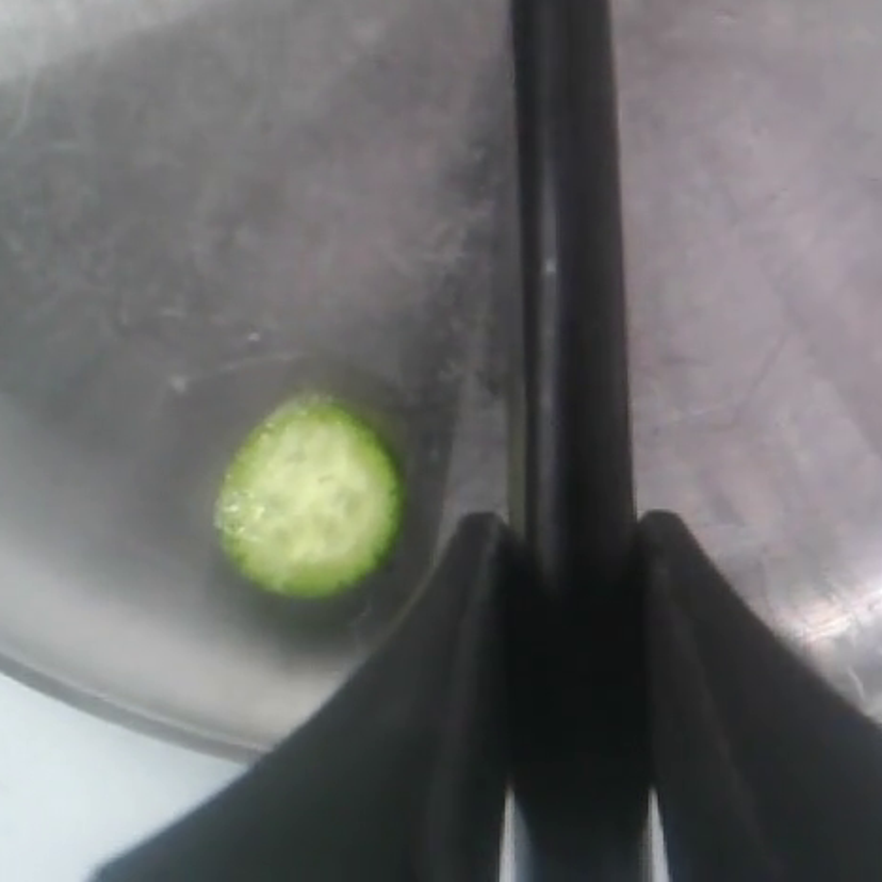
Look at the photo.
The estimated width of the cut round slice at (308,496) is 2.5cm.
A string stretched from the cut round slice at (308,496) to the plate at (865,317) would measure 8.2cm.
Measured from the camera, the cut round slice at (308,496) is 12.6cm away.
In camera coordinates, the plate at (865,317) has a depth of 13.4cm.
